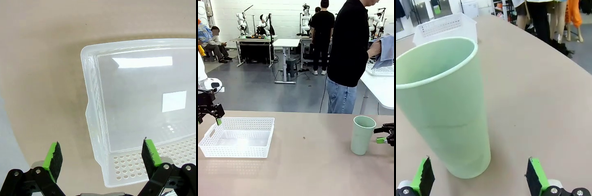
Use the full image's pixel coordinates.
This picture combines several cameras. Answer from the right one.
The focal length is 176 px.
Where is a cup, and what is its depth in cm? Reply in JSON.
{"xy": [444, 105], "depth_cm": 12.5}
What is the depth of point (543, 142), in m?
0.242
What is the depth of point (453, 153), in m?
0.172
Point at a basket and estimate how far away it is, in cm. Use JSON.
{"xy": [444, 25], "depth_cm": 72.0}
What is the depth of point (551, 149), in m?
0.232
